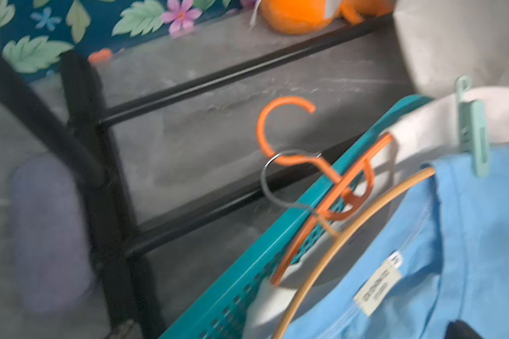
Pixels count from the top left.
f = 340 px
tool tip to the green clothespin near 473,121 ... 23.3 cm.
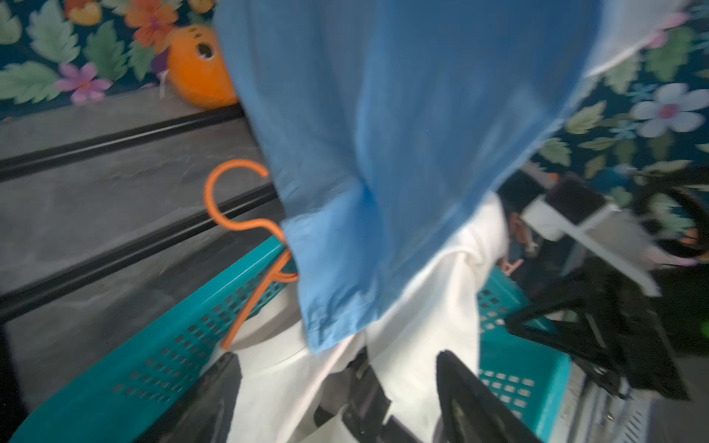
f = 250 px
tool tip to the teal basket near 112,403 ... 17.9 cm.
